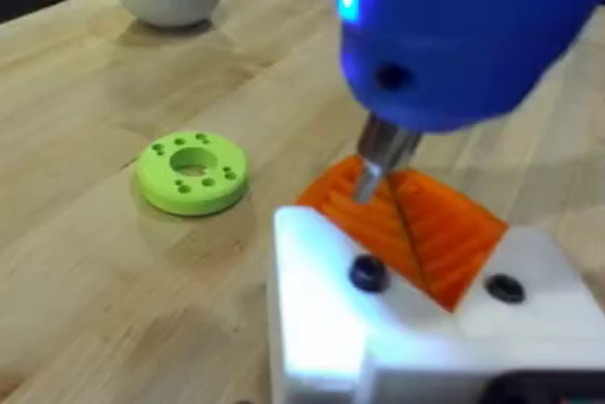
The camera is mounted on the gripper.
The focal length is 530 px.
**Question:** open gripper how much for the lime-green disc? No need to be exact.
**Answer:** The lime-green disc: about 9 centimeters.

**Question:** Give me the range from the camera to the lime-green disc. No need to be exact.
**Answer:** The lime-green disc sits about 44 centimeters away.

